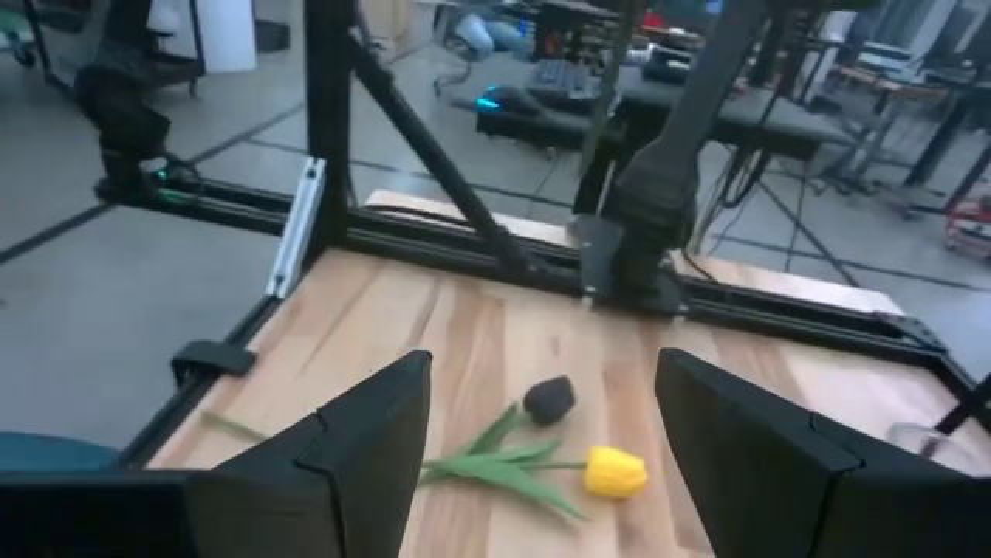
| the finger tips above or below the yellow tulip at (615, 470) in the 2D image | Above. |
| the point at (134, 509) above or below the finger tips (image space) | Below. |
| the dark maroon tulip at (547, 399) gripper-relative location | Right: 3.0 cm, down: 17.7 cm, forward: 25.2 cm. |
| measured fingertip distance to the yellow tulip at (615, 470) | 28.2 cm. |
